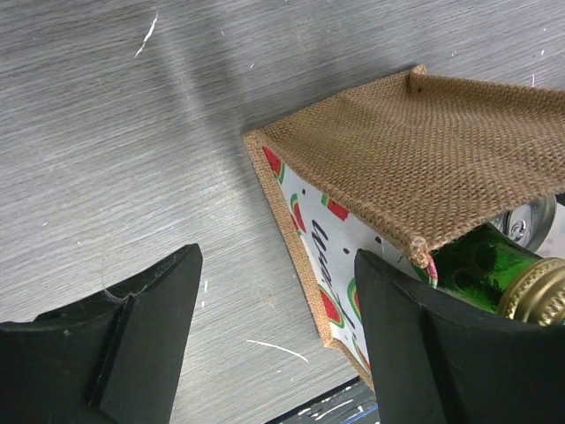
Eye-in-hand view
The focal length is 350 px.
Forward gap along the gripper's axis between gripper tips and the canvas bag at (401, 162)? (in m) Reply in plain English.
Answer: That'd be 0.033 metres.
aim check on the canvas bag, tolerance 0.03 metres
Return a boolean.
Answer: false
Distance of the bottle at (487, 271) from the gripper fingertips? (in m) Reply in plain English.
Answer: 0.081 metres.
